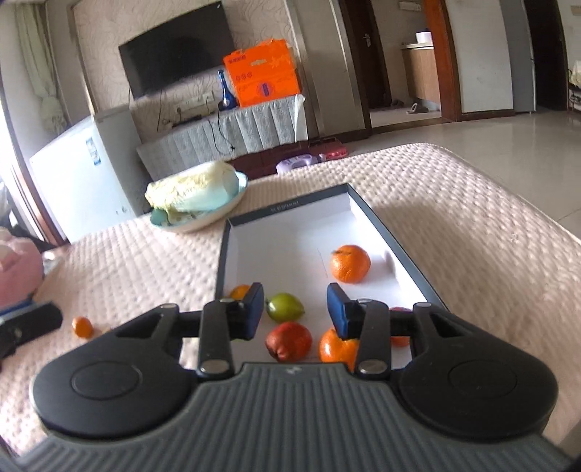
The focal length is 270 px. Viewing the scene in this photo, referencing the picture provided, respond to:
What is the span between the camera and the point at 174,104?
74.17 inches

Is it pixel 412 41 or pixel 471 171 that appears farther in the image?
pixel 412 41

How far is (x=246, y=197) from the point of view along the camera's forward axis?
19.35 inches

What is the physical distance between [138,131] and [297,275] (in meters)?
2.274

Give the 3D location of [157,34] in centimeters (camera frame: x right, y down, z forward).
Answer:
(-105.0, -144.6, 148.7)

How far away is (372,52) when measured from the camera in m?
2.756

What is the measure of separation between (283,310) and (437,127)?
8.121 ft

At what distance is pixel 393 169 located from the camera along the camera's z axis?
1.494 ft

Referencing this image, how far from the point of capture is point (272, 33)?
5.512 feet

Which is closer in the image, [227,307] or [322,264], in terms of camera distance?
[227,307]

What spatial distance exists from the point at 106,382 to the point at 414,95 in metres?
3.666

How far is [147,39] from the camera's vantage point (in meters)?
1.489

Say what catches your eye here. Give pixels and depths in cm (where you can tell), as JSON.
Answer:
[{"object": "pink soft toy", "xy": [16, 269]}, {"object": "red fruit", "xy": [289, 341], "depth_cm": 18.7}, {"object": "small orange fruit", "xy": [82, 326], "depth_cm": 25.7}, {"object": "green fruit", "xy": [285, 308], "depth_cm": 22.4}]

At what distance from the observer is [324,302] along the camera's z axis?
247mm

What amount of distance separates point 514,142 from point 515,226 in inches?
83.83

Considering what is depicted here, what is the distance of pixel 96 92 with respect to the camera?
1683 mm

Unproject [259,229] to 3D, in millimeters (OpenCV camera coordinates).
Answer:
(-47, 8, 361)

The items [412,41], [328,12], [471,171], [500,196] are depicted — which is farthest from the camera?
[412,41]
